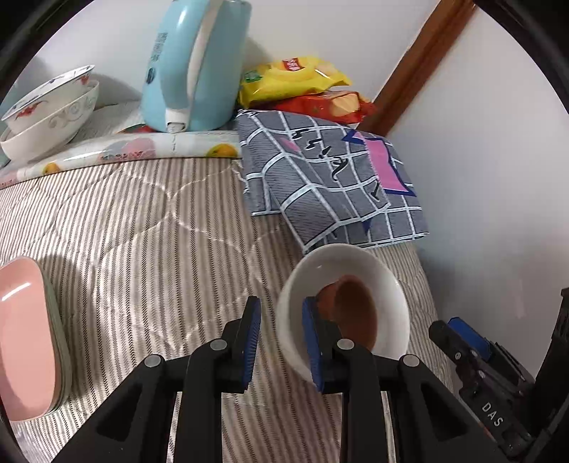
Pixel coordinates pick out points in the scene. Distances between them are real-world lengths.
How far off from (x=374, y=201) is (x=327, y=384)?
0.254 meters

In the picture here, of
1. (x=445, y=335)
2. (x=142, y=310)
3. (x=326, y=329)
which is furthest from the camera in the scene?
(x=142, y=310)

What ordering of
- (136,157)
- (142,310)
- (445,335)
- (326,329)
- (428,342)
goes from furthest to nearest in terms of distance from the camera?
(428,342)
(136,157)
(142,310)
(445,335)
(326,329)

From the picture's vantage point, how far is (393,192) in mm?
286

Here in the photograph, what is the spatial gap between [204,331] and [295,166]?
166 mm

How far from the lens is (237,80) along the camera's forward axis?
231 millimetres

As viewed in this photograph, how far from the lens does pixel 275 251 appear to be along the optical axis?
0.221 metres

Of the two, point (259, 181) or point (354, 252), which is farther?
point (259, 181)

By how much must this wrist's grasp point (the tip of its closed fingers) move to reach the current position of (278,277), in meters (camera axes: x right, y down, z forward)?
(-0.002, -0.006, 0.078)

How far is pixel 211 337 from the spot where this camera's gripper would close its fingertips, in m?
0.075

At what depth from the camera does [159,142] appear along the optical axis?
8.00 inches

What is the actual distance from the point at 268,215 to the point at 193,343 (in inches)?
5.98

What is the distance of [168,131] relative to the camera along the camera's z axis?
8.41 inches

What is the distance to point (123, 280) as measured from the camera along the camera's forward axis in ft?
0.506

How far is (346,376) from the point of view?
0.205 ft

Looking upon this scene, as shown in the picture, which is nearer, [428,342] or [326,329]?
[326,329]

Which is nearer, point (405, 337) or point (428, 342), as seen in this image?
point (405, 337)

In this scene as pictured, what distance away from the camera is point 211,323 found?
16.7 centimetres

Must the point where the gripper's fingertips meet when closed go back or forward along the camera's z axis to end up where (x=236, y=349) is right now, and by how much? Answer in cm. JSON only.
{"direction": "back", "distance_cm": 5.8}

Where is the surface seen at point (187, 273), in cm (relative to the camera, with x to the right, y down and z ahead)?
(-8.2, 2.3, 18.0)

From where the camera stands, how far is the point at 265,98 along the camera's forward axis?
0.276 meters

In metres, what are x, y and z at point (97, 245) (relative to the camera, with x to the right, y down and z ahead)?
(-0.176, -0.002, 0.156)

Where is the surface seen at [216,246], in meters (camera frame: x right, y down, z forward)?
(-0.062, -0.001, 0.201)

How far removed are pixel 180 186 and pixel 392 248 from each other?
11.55 inches

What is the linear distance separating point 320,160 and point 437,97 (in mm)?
368

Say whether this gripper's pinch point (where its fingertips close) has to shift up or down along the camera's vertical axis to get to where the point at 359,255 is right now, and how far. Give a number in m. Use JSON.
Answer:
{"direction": "up", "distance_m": 0.028}

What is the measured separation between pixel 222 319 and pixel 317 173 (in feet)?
0.580
